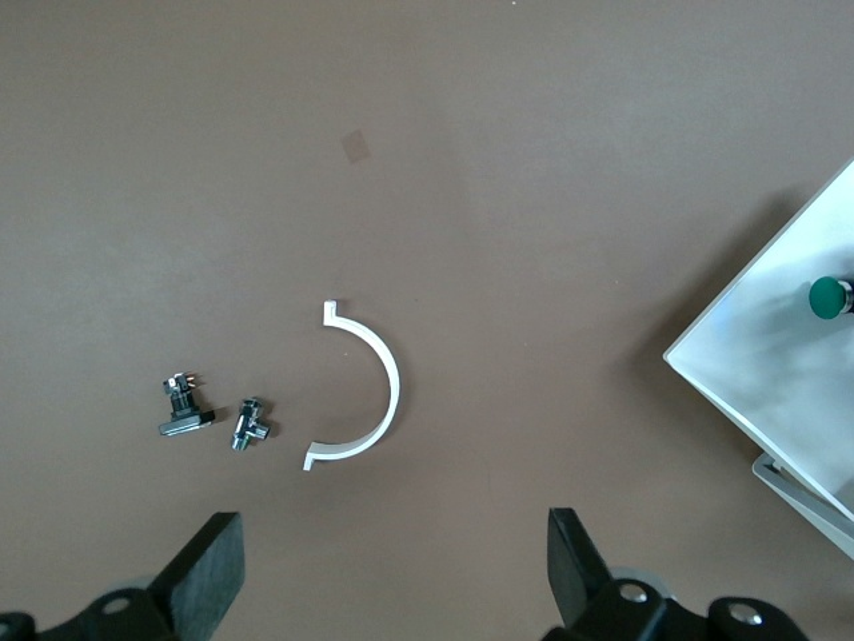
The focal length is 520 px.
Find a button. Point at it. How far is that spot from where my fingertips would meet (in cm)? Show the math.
Where the fingertips would meet: at (398, 521), depth ≈ 16.4 cm
Button: at (830, 298), depth ≈ 48.7 cm
Forward = object depth − fingertip depth = 48.7 − 16.4 = 32.3 cm
Right of the fingertips ≈ 39.0 cm
Down from the fingertips ≈ -8.9 cm
Total distance = √(forward² + right² + down²) = √(32.3² + 39.0² + (-8.9)²) = 51.4 cm
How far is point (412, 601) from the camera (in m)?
0.623
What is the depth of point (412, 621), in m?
0.627
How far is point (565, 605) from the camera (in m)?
0.132
